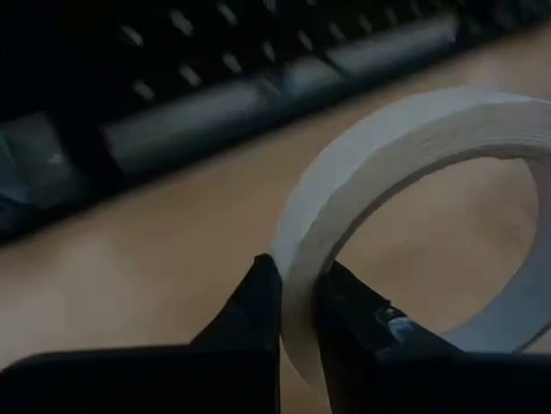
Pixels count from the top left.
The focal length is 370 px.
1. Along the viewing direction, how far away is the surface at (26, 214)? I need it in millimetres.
The surface at (26, 214) sits about 205 mm away.
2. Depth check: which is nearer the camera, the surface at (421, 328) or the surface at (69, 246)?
the surface at (421, 328)
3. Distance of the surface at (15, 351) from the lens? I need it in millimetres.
That's 168 mm.
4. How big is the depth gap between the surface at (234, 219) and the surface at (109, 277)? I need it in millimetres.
About 33 mm.
